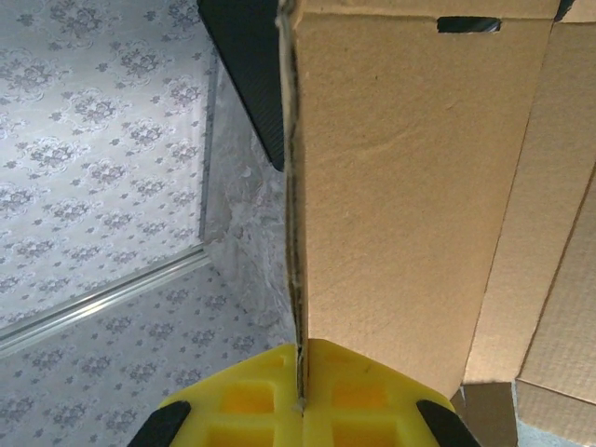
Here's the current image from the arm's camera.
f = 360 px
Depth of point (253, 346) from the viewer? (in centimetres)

~78.1 centimetres

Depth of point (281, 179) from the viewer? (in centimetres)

~49.4 centimetres

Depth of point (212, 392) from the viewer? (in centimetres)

~6.9 centimetres

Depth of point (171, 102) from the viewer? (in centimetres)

~54.8 centimetres

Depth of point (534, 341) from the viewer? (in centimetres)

~22.1 centimetres

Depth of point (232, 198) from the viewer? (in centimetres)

~63.1 centimetres

